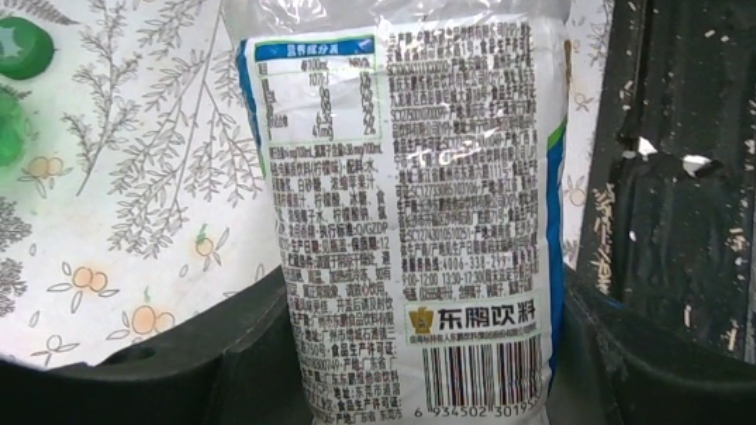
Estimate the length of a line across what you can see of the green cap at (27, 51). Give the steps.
Physical size ≈ 2.9 cm
Opposite edges: (27, 20), (27, 78)
Apparent size = 78 − 20 = 58 px
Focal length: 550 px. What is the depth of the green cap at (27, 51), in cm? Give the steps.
Depth = focal length × physical size / apparent size = 550 × 2.9 / 58 = 27.5 cm
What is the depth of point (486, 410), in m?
0.094
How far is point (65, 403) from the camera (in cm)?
4.5
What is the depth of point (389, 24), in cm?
8.6
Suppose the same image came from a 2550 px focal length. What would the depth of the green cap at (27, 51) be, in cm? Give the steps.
Depth = focal length × physical size / apparent size = 2550 × 2.9 / 58 = 127.5 cm
